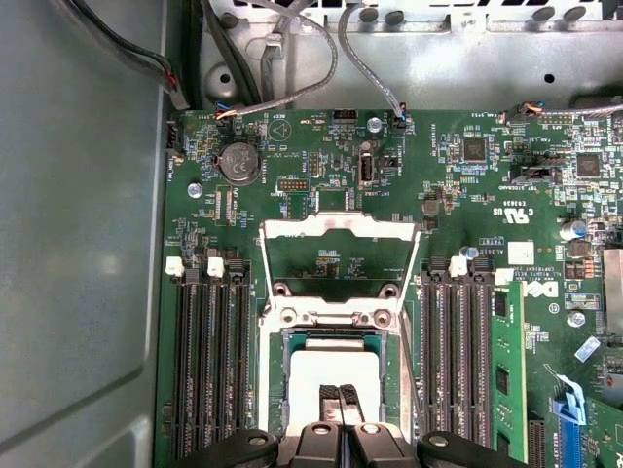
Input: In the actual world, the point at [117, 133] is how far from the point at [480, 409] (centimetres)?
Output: Approximately 21.0 cm
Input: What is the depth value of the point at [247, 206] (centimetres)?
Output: Approximately 20.3 cm
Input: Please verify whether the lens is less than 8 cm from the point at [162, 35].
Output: Nope
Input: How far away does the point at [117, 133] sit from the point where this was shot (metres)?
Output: Approximately 0.163 m
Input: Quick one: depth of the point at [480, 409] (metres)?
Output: Approximately 0.186 m
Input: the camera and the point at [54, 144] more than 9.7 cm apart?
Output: Yep
